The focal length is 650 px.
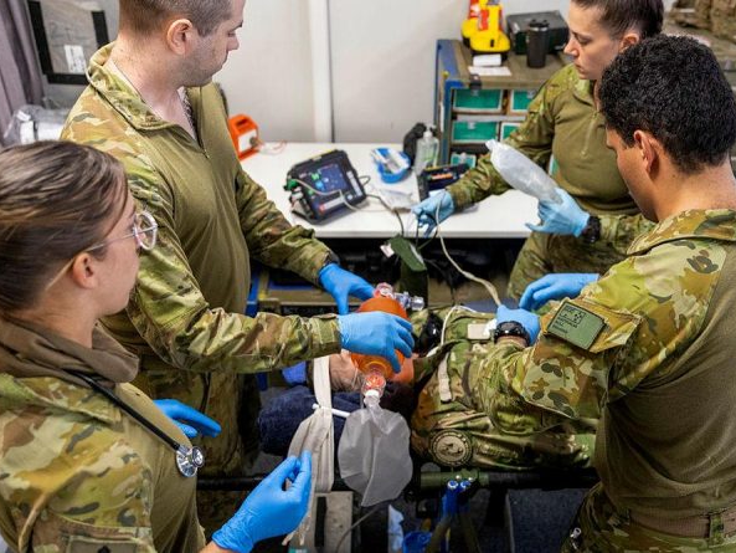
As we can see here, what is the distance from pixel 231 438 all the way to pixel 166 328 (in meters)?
0.59

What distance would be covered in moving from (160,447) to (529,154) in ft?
5.33

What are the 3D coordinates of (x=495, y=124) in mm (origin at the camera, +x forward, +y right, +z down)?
(2787, 553, -654)

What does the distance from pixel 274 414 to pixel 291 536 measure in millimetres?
376

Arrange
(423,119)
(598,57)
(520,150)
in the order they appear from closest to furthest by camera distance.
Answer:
1. (598,57)
2. (520,150)
3. (423,119)

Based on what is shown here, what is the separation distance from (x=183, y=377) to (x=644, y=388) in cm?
103

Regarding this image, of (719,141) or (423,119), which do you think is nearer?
(719,141)

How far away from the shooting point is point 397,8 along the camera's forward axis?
3.01m

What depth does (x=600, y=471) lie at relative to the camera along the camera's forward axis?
1.48 meters

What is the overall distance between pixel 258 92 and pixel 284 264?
1.62 meters

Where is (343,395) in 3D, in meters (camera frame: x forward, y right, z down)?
(1.82, -0.07, 0.33)

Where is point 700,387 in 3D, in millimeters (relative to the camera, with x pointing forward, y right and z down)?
(1098, 573, 190)

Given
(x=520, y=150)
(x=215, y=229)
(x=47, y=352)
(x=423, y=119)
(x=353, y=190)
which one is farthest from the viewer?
(x=423, y=119)

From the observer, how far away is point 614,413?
4.38 feet

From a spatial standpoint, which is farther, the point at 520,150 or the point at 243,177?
the point at 520,150

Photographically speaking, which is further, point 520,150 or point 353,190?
point 353,190

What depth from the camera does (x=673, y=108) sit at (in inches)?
42.3

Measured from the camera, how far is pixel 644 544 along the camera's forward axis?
138 cm

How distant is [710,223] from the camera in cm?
105

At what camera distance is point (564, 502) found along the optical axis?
7.90 feet

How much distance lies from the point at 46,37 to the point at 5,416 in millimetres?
2569

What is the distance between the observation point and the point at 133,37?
1363 millimetres

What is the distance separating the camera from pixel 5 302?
33.8 inches
